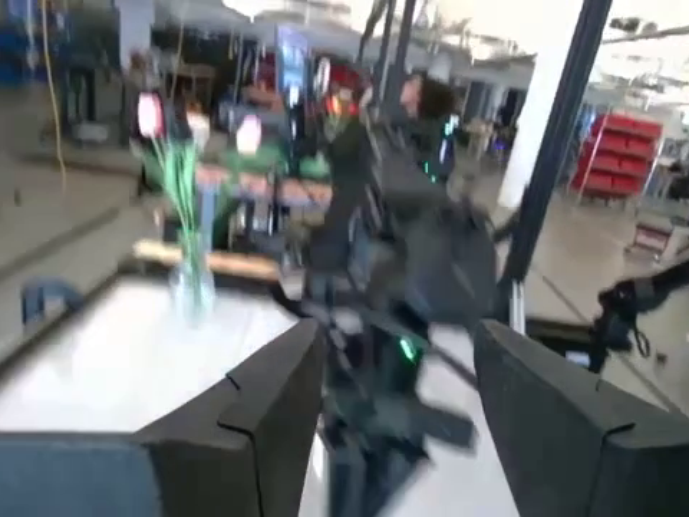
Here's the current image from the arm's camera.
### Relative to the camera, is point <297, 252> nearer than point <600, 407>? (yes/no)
No

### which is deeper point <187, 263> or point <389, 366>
point <187, 263>

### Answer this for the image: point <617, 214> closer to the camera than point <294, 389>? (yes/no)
No

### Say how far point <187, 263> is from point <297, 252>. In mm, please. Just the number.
347

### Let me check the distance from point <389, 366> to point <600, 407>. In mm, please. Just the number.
271

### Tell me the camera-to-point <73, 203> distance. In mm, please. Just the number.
3741

